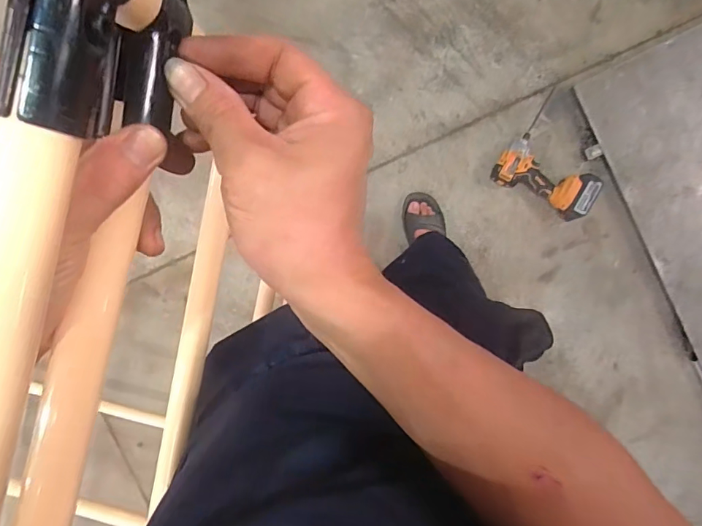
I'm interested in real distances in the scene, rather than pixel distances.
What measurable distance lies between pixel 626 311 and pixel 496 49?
834mm

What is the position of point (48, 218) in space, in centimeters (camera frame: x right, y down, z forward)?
(-11.4, -1.7, 17.9)

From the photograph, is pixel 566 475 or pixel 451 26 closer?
pixel 566 475

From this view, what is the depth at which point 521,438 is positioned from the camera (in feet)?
0.79

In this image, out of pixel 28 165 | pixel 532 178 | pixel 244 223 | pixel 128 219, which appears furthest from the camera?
pixel 532 178

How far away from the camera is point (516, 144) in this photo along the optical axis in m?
1.30

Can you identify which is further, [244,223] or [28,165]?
[244,223]

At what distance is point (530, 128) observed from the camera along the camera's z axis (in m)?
1.34

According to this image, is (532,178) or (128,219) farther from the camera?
(532,178)

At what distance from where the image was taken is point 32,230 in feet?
0.57

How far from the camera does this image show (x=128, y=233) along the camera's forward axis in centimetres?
23.5

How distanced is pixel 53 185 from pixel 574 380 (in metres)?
1.39

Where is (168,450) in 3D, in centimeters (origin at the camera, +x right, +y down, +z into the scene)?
(-18.3, 18.8, 47.5)

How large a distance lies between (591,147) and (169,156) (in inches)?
53.83

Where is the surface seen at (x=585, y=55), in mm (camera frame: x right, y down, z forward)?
(694, -614, 1398)

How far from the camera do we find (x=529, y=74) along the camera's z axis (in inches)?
53.47

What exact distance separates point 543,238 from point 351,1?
863 mm

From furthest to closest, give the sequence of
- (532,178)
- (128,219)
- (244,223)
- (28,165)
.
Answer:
(532,178)
(128,219)
(244,223)
(28,165)

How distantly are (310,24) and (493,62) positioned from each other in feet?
1.75

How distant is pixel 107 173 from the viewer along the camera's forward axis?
0.667ft

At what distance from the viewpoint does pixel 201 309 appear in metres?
0.47

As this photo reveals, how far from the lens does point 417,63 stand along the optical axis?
4.444 ft

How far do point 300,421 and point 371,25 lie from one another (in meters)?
1.28
